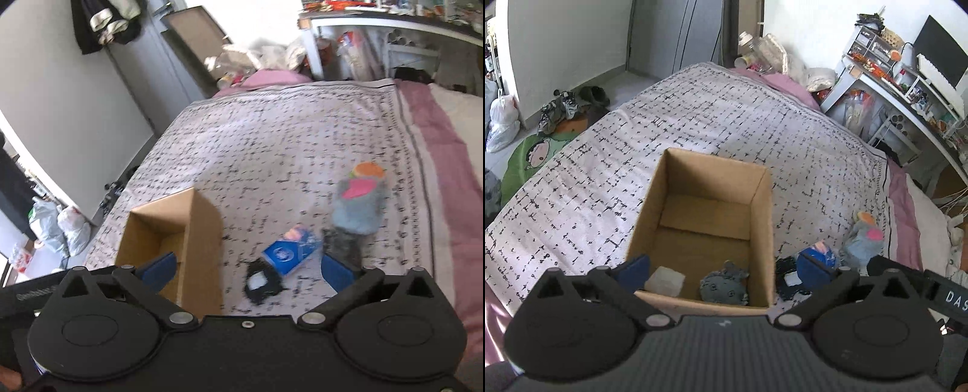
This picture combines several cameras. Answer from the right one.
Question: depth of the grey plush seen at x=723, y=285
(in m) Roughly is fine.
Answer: approx. 0.27 metres

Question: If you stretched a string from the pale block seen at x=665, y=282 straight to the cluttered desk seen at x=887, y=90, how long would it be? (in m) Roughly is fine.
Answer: approx. 0.85 metres

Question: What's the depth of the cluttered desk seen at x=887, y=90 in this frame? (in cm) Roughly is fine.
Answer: approx. 55 centimetres

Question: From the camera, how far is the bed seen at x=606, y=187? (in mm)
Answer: approx. 346 millimetres

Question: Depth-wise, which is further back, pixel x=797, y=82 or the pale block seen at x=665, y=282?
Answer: pixel x=797, y=82

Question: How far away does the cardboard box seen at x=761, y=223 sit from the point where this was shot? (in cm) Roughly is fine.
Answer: approx. 29 centimetres

